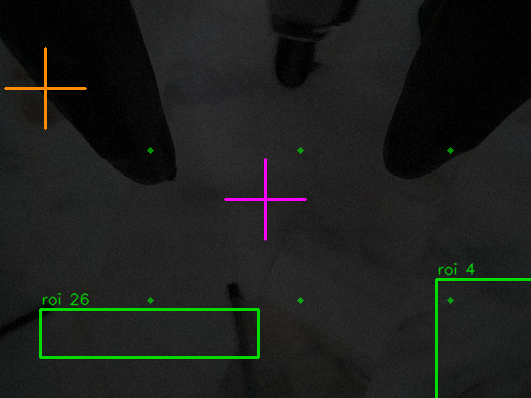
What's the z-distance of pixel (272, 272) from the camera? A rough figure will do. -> approximately 665 millimeters
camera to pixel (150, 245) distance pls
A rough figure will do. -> approximately 652 millimeters
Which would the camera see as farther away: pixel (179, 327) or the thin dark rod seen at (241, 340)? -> pixel (179, 327)
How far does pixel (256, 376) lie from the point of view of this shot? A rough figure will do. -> approximately 694 millimeters
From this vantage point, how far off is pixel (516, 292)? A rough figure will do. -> approximately 695 millimeters
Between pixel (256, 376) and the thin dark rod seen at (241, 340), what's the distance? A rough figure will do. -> approximately 157 millimeters
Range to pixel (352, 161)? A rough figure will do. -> approximately 635 millimeters
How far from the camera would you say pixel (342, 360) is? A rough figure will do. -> approximately 695 millimeters
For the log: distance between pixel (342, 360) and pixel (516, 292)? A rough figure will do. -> approximately 387 millimeters
